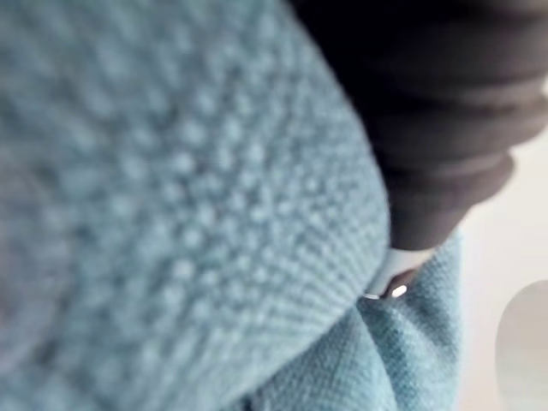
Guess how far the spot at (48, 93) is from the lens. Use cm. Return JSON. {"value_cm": 2.9}
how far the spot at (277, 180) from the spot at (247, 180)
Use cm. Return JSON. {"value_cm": 0.5}
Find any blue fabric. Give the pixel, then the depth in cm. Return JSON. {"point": [170, 215], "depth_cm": 3.4}
